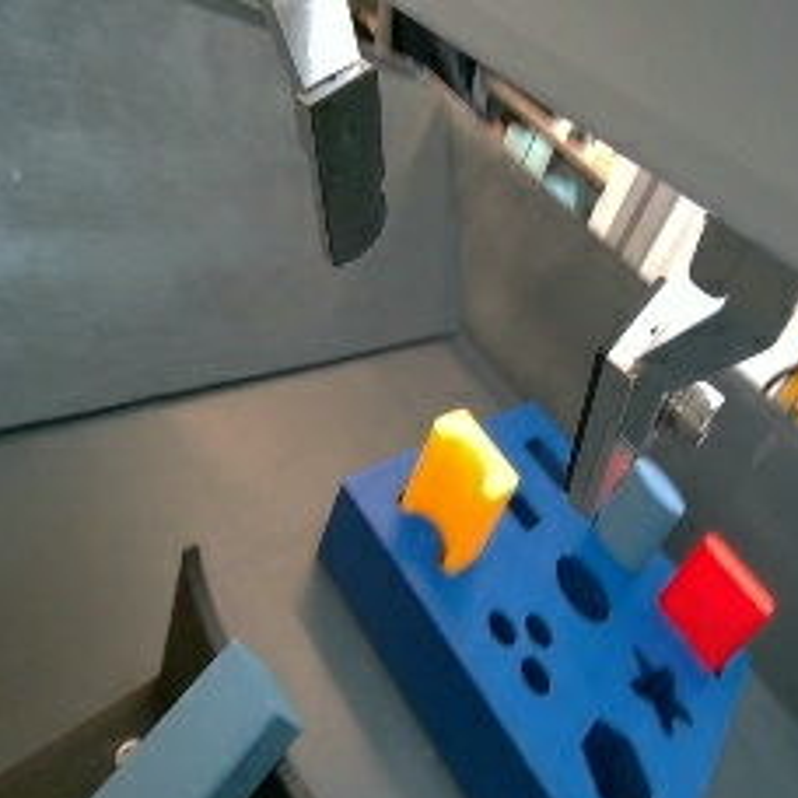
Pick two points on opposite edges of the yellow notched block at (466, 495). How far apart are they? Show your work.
Real size ≈ 5.2 cm
Edge pixels: (417, 470), (498, 512)
Apparent size = √((498 − 417)² + (512 − 470)²) = 91 px
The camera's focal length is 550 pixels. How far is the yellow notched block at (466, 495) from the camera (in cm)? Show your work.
Depth = focal length × real size / apparent size = 550 × 5.2 / 91 = 31.4 cm
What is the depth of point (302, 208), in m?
0.453
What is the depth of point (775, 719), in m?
0.464
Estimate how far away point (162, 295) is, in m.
0.361
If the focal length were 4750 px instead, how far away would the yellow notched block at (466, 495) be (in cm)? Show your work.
Depth = focal length × real size / apparent size = 4750 × 5.2 / 91 = 271.4 cm
